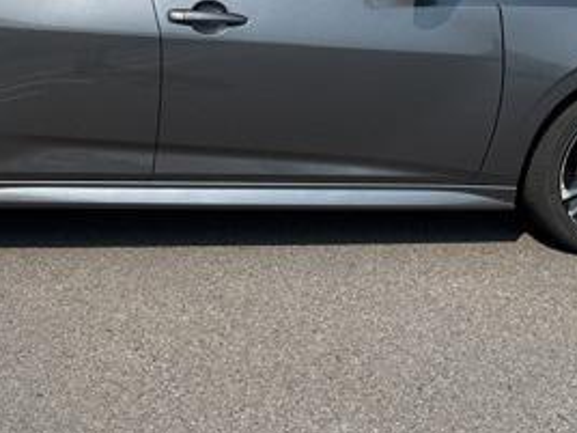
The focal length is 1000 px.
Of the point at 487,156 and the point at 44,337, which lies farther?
the point at 487,156

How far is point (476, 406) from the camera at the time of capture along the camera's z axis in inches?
120

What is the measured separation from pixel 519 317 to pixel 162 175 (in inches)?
52.7

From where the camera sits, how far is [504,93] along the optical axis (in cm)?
380

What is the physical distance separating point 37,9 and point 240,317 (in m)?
1.27

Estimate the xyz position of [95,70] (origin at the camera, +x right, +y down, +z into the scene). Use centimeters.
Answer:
(-68, -51, 344)

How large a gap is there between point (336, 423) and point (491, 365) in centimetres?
64

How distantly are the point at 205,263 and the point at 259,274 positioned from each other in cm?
22

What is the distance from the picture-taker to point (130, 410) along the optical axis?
2883 mm

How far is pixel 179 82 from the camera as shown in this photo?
11.5 feet

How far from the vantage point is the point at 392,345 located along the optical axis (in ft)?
11.0

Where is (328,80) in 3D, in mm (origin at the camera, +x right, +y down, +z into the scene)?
(143, -492, 3624)

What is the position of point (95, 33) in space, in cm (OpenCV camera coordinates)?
(-67, -64, 339)

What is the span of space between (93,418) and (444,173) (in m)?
1.72

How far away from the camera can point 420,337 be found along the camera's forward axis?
342 centimetres

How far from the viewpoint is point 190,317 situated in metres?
3.43

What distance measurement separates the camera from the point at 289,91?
3.60m

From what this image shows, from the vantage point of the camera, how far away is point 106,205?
366 centimetres

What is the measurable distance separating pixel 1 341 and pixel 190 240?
106cm

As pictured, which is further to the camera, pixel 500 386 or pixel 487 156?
pixel 487 156
